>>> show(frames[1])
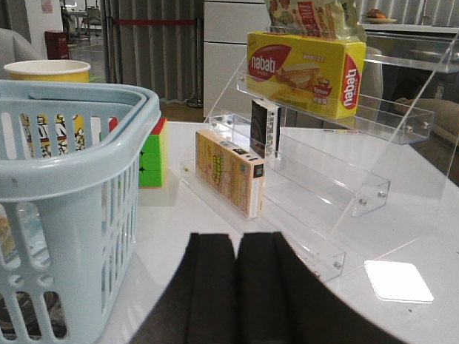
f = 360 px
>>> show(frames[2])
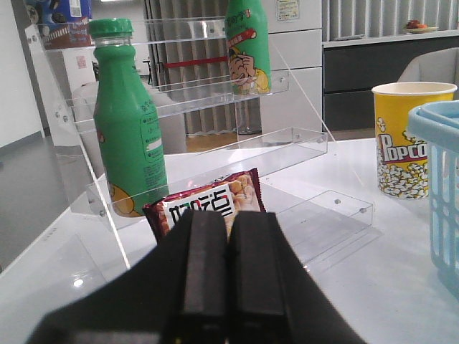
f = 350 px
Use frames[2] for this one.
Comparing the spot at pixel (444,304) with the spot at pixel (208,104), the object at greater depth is the spot at pixel (208,104).
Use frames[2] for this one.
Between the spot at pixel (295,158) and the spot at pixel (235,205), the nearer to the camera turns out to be the spot at pixel (235,205).
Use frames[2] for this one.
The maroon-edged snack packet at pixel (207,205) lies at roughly 37.7 centimetres from the camera.
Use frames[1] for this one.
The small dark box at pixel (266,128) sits 49.0 centimetres from the camera.
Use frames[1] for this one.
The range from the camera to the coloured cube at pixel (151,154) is 55.5 centimetres.
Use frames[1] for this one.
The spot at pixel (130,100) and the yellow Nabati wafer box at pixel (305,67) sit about 23.0 centimetres from each other.
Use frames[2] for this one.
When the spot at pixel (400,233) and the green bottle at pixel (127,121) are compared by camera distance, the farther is the spot at pixel (400,233).
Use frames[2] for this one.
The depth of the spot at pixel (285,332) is 6.7 centimetres.
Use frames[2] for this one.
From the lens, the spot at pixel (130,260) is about 48.5 centimetres away.
